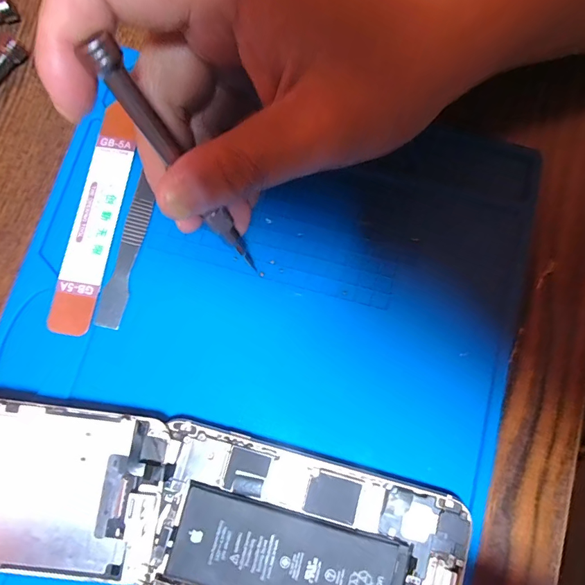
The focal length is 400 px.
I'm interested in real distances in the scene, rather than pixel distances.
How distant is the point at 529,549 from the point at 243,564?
4.80 inches

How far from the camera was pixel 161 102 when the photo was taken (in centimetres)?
13.7

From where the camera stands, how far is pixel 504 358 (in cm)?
18.6

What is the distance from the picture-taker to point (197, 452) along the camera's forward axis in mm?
172

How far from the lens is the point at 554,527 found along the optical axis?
0.570 feet

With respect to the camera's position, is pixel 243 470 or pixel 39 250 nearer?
pixel 243 470

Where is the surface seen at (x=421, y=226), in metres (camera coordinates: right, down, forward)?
(0.063, -0.032, 0.195)

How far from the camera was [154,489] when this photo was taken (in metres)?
0.16

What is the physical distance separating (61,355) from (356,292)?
13.7 centimetres

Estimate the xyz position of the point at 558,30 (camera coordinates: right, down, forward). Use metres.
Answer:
(0.109, -0.107, 0.164)

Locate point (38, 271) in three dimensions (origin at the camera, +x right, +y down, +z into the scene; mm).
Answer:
(-120, -10, 189)

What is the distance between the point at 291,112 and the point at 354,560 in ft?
0.57

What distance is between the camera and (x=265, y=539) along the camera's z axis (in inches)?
6.52

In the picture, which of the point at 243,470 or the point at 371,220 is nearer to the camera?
the point at 243,470

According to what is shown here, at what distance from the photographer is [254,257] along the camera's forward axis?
193mm

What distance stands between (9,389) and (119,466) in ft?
0.21

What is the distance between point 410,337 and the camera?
0.19 m

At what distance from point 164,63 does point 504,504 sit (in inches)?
8.67

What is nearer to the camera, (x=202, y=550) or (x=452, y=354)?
(x=202, y=550)

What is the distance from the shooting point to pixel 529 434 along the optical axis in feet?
0.59

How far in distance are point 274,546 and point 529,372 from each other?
137 mm
